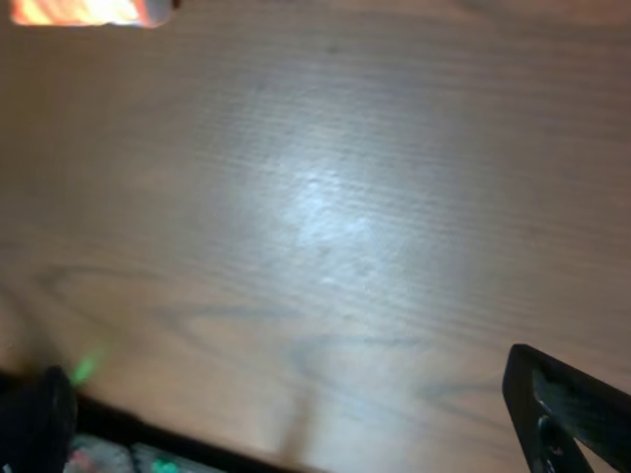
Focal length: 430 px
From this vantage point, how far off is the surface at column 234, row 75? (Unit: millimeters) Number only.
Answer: 204
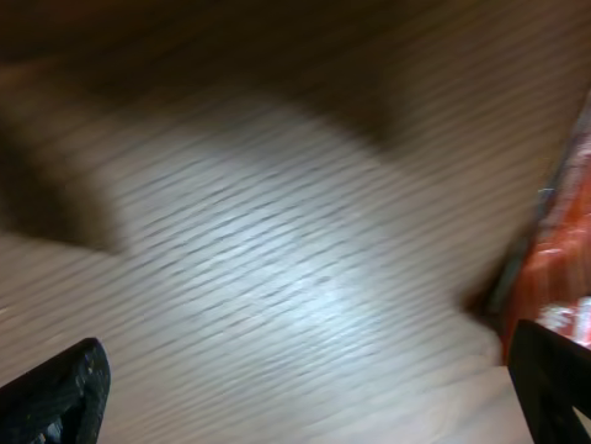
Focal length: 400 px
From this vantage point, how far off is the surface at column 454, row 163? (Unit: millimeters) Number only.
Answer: 129
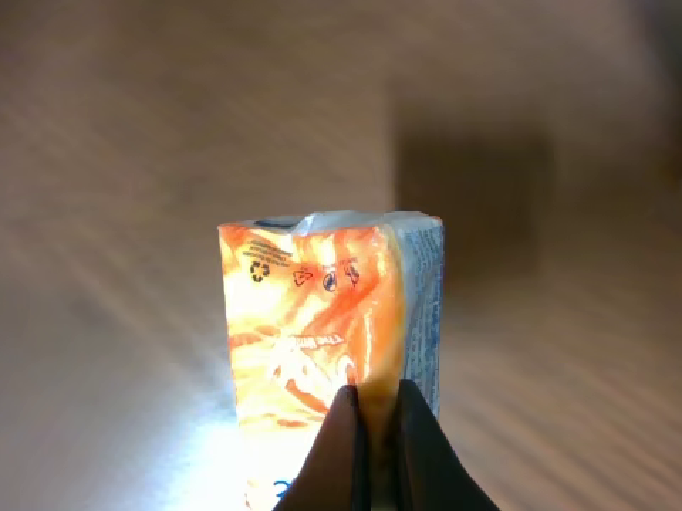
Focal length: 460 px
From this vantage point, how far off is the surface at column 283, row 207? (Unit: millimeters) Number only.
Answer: 200
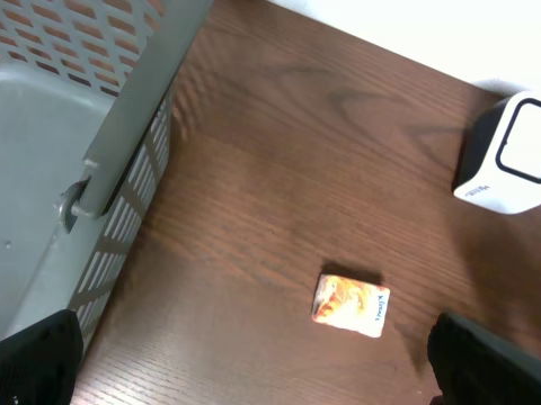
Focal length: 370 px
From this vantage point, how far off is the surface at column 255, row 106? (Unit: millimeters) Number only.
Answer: 460
